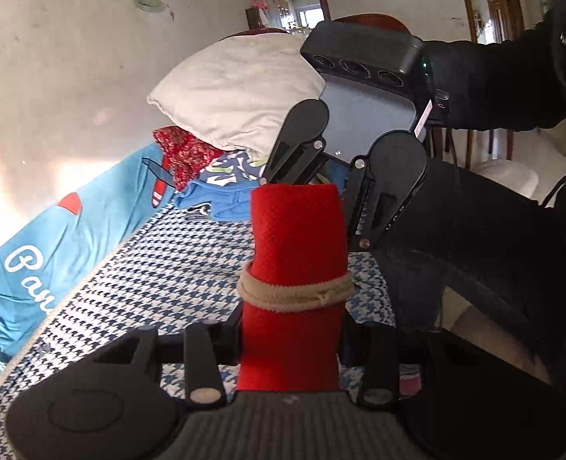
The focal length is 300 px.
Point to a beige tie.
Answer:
(292,292)

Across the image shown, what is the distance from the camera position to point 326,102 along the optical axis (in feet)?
0.716

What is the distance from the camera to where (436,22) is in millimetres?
2861

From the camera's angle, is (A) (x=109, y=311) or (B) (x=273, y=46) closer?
(A) (x=109, y=311)

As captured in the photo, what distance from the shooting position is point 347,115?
0.679 ft

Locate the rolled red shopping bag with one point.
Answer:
[294, 250]

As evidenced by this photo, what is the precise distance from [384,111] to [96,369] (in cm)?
21.6

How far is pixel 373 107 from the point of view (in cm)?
19.5

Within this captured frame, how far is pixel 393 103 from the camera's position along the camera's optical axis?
7.33 inches

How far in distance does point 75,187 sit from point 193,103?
344 mm

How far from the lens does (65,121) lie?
20.79 inches

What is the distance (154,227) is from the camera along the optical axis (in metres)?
0.645

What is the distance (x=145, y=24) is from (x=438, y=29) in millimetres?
3921

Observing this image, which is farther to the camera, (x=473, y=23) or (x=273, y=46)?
(x=473, y=23)

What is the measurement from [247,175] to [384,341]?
556 millimetres

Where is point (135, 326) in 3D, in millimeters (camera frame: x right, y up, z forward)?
(-218, -140, 377)

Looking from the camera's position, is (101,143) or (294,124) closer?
(294,124)

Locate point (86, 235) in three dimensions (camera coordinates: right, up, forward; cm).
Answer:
(-40.3, -0.8, 50.6)

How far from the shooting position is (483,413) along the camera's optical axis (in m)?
0.046
